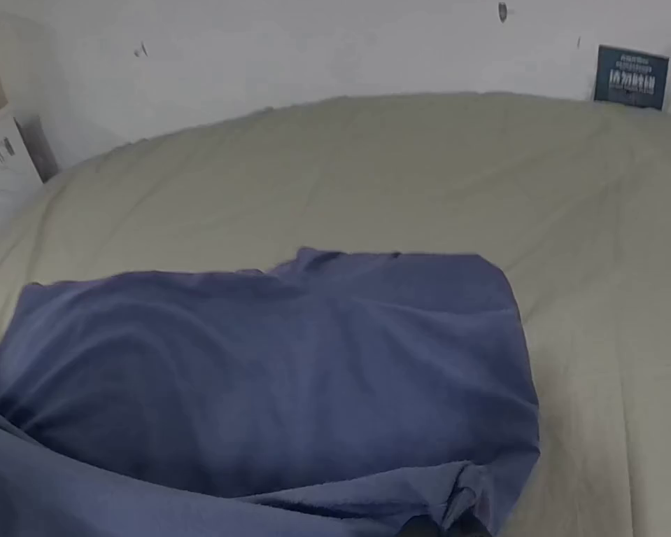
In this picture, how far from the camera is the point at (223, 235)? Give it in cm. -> About 44.9 centimetres.
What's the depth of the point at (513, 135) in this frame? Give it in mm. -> About 526 millimetres.
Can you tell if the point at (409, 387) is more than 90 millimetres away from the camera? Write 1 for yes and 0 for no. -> 1
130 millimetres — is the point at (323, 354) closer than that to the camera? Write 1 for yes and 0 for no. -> 0
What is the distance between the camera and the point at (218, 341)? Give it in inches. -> About 11.1 inches.
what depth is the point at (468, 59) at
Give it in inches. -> About 32.4 inches.
